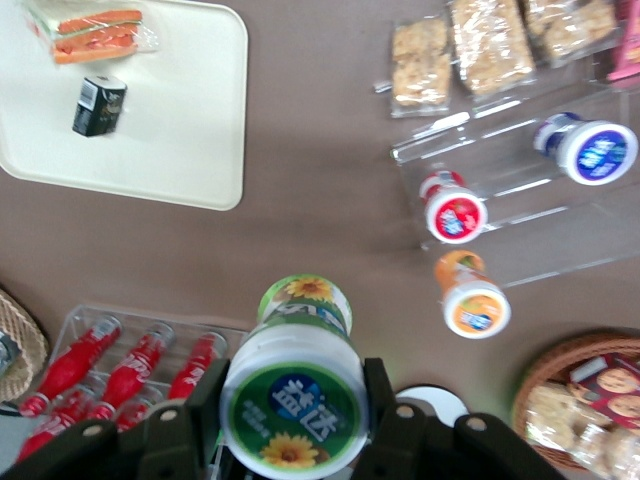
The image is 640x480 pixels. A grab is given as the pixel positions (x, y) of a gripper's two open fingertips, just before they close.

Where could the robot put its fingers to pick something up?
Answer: [[431, 308], [508, 282]]

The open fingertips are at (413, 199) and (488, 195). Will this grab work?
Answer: Yes

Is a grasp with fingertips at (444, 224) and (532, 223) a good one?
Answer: No

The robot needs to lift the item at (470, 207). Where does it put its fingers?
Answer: [[407, 216], [495, 203]]

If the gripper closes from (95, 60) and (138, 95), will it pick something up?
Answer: No

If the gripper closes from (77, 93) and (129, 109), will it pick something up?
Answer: Yes

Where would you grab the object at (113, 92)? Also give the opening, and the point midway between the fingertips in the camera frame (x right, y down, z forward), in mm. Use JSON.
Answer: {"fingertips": [[78, 92], [125, 122]], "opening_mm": 69, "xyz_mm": [-296, -177, 508]}

